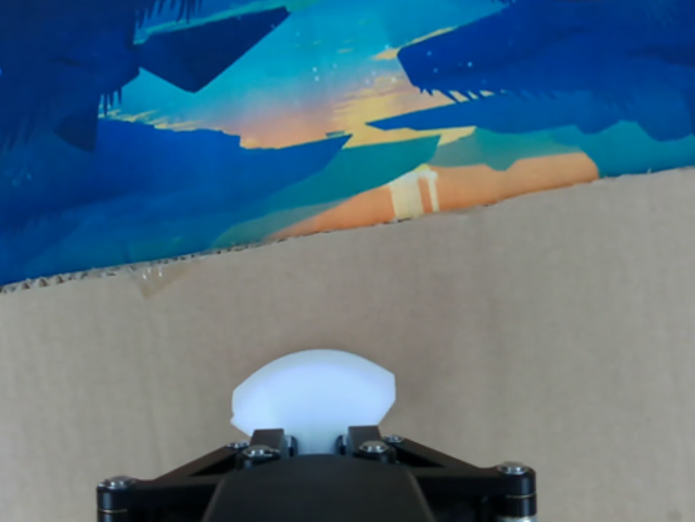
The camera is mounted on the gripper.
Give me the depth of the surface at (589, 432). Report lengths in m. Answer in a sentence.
The surface at (589, 432) lies at roughly 0.291 m from the camera.

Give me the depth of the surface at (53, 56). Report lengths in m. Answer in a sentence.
The surface at (53, 56) lies at roughly 0.291 m from the camera.

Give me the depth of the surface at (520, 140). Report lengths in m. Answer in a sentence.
The surface at (520, 140) lies at roughly 0.291 m from the camera.

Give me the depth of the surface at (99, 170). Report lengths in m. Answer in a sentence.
The surface at (99, 170) lies at roughly 0.292 m from the camera.

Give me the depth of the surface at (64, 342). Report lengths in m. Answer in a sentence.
The surface at (64, 342) lies at roughly 0.292 m from the camera.

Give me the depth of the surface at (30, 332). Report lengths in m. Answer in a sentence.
The surface at (30, 332) lies at roughly 0.292 m from the camera.

